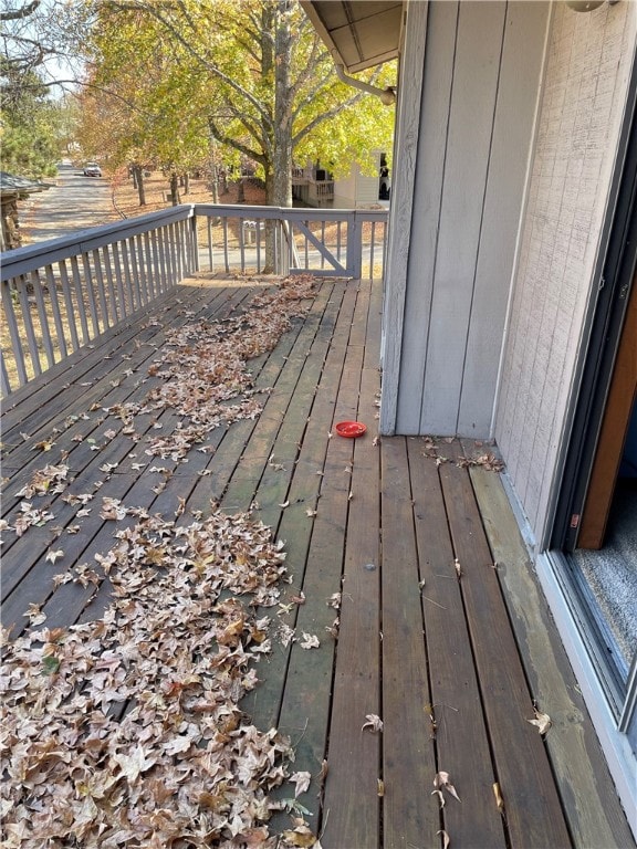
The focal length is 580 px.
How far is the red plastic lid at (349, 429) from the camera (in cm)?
346.0
